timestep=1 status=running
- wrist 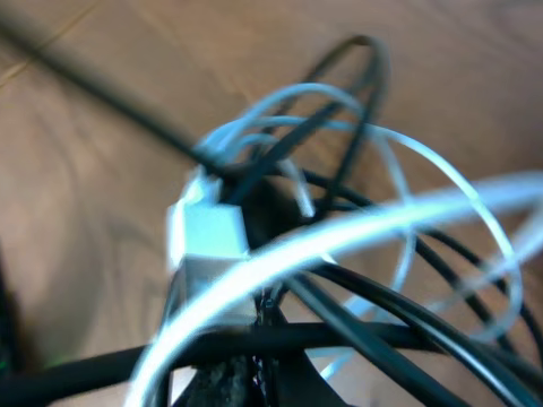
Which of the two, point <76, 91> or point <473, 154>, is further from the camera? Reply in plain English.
Point <76, 91> sits farther back.
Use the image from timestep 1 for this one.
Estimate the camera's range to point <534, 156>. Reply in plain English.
Close to 32.1 cm.
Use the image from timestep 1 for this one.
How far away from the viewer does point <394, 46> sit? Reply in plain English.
That's 41.3 cm.
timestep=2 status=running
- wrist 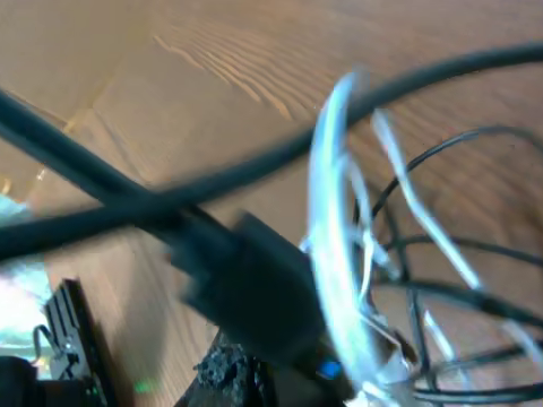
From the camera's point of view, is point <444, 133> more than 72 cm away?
no
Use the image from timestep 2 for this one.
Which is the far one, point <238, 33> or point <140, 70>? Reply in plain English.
Point <140, 70>.
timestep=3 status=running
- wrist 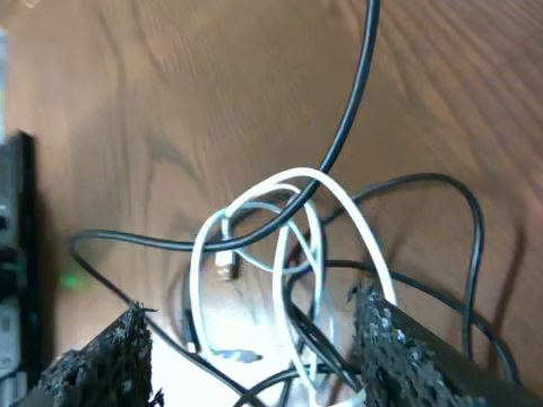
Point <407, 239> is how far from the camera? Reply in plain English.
Somewhere near 25.4 cm.
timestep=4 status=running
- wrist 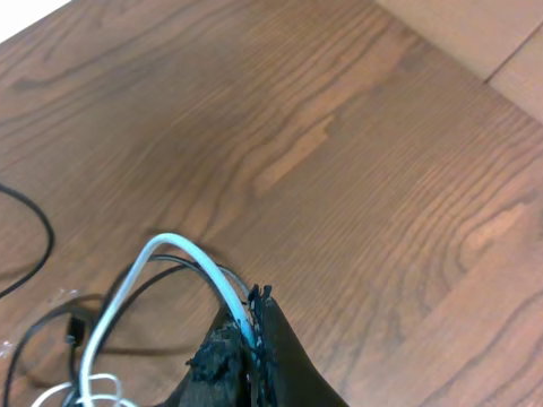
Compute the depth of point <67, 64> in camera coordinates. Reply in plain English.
41.0 cm from the camera.
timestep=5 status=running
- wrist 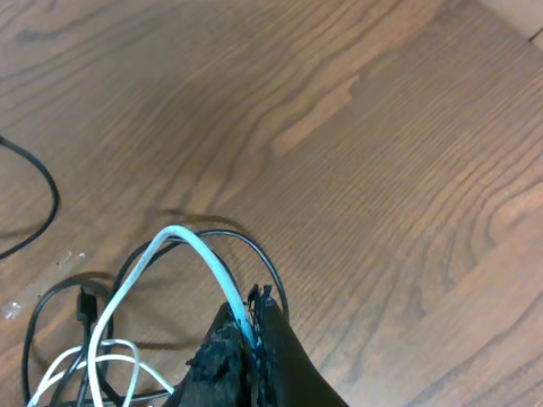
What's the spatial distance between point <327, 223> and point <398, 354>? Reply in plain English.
Estimated: 12.1 cm.
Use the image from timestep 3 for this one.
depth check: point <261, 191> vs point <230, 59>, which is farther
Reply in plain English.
That would be point <230, 59>.
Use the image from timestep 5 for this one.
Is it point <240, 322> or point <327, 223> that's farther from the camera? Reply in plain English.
Point <327, 223> is farther.
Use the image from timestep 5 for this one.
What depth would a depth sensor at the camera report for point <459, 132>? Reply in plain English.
Close to 36.4 cm.
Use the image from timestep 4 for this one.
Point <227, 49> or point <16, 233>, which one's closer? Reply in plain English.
Looks like point <16, 233>.
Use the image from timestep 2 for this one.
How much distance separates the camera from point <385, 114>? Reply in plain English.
About 36.5 cm from the camera.
